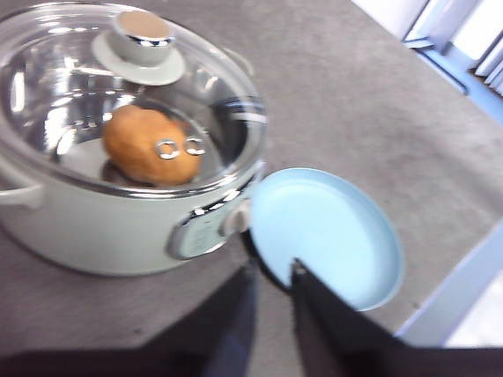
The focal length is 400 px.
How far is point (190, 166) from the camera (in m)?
0.37
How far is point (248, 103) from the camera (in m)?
0.41
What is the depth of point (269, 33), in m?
0.78
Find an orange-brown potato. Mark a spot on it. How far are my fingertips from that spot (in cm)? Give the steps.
Where the fingertips would meet: pixel (274, 271), depth ≈ 13.3 cm
Orange-brown potato: pixel (147, 144), depth ≈ 35.6 cm
Forward = object depth − fingertip depth = 35.6 − 13.3 = 22.3 cm
Right of the fingertips ≈ -11.3 cm
Down from the fingertips ≈ -6.8 cm
Total distance = √(forward² + right² + down²) = √(22.3² + (-11.3)² + (-6.8)²) = 25.9 cm
